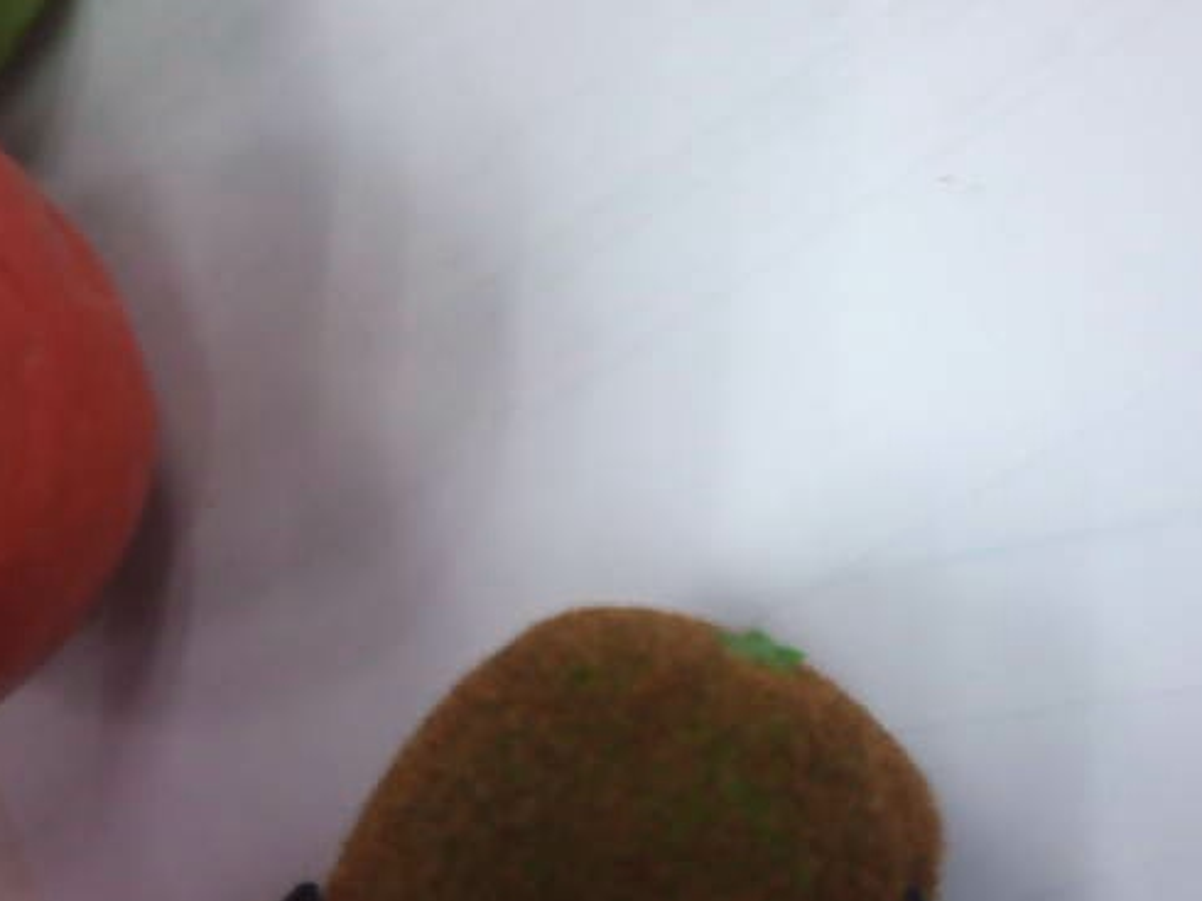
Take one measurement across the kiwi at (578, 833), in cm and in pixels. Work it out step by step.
True span ≈ 5.0 cm
Edges: (352, 833), (938, 833)
Span in pixels = 938 − 352 = 586 px
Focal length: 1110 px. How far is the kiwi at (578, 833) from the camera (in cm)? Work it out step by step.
Distance = focal length × true span / span in pixels = 1110 × 5.0 / 586 = 9.5 cm
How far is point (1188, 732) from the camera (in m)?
0.127
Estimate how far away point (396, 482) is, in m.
0.150
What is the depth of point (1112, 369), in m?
0.133
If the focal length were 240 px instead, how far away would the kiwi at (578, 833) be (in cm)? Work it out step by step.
Distance = focal length × true span / span in pixels = 240 × 5.0 / 586 = 2.0 cm
